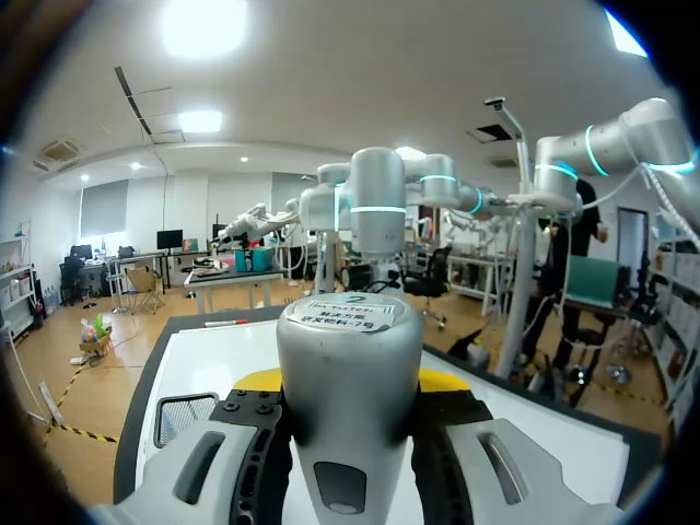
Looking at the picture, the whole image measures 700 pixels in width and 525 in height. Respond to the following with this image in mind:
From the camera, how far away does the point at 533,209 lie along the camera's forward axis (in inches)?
28.88

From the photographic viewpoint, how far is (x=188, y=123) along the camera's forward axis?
6.553 feet

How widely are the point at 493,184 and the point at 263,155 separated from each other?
4.716 m

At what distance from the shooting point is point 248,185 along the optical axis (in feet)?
14.606

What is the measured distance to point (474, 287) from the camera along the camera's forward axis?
3494 mm

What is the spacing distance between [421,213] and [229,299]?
4957 millimetres

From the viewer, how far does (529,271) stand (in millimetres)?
816

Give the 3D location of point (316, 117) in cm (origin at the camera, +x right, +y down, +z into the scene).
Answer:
(-53.9, -211.7, 265.9)

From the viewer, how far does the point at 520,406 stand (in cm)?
27.0

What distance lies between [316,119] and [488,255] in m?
3.202

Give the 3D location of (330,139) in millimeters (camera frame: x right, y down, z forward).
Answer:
(-419, -2218, 3444)

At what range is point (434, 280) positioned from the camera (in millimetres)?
2477

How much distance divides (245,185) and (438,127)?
397.0 centimetres

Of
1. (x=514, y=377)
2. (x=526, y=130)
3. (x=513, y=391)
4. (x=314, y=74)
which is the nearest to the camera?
(x=513, y=391)

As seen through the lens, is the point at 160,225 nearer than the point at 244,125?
No

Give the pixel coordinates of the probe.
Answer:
[349,327]

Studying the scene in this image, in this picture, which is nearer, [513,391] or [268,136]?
[513,391]

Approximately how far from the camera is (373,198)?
368mm
